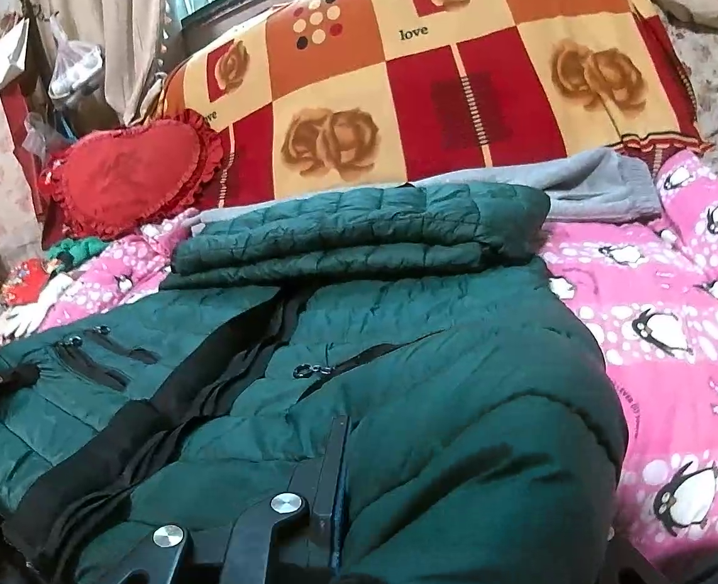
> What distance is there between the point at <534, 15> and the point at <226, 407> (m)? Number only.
0.79
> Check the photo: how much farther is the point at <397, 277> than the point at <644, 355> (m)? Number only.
0.11
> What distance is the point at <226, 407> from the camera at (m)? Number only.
0.23
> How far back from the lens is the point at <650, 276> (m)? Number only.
0.30
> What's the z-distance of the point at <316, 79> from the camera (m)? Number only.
0.72
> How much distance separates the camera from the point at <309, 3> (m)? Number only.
0.71
